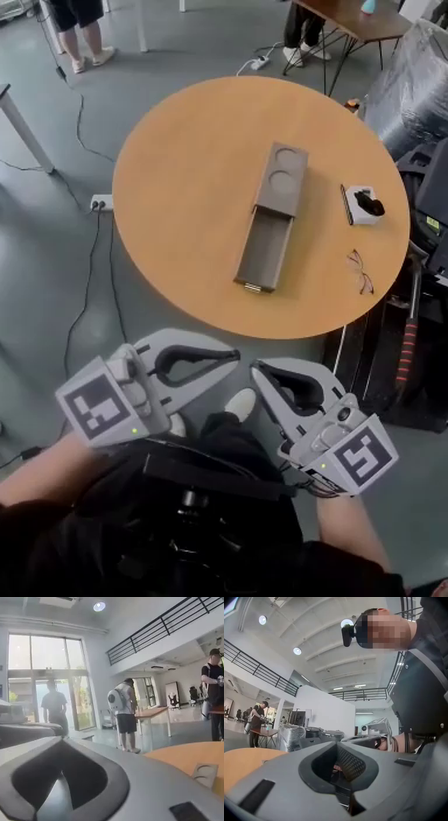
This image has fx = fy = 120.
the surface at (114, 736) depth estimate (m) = 4.53
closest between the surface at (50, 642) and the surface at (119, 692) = surface at (119, 692)
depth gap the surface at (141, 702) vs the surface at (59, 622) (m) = 4.69
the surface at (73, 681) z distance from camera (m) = 5.23
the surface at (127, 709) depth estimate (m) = 2.78
